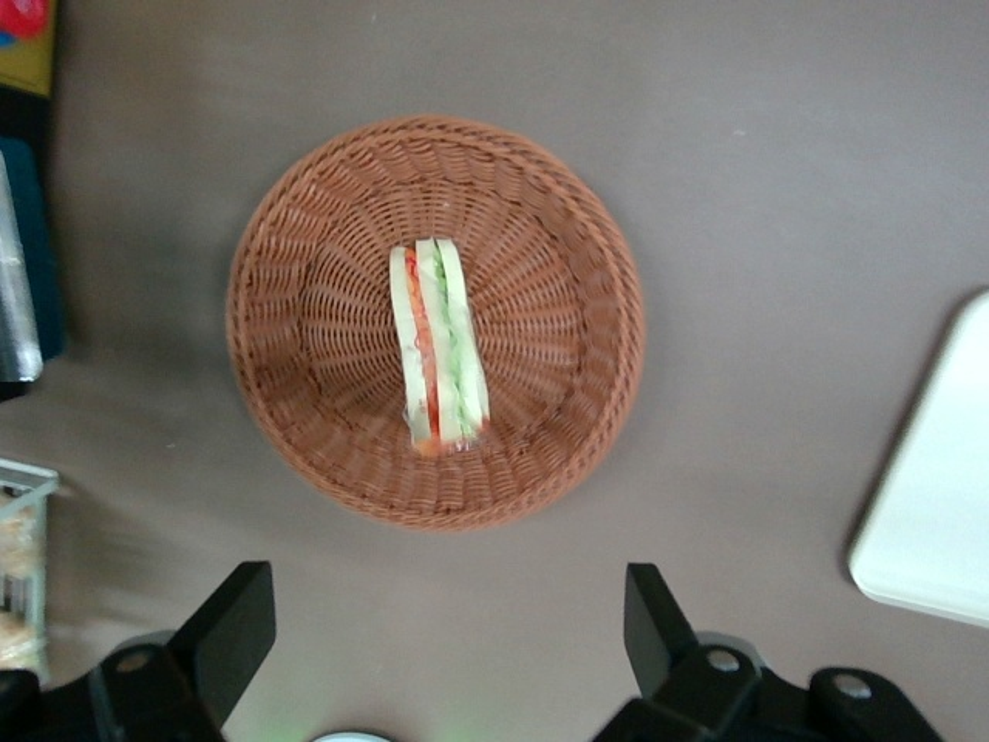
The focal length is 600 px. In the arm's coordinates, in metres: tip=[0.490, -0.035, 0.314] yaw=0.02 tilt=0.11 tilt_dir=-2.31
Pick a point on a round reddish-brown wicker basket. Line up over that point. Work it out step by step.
Round reddish-brown wicker basket: at (553, 292)
Spot straight below the gripper: (511, 350)
Error right in the picture ≈ 0.032 m
Error up in the picture ≈ 0.042 m
Picture right, in the arm's axes = (cos(yaw), sin(yaw)) = (cos(0.02), sin(0.02)) = (1.000, 0.020)
Picture up, in the arm's axes = (-sin(yaw), cos(yaw)) = (-0.020, 1.000)
Move = error right × picture right + error up × picture up = 0.032 × (1.000, 0.020) + 0.042 × (-0.020, 1.000) = (0.031, 0.043) m
Goal = tip + move = (0.490, -0.035) + (0.031, 0.043) = (0.521, 0.008) m
Length of the move = √(0.031² + 0.043²) = 0.053 m
Already lined up (within 0.02 m)? 0.053 ≥ 0.02, so no
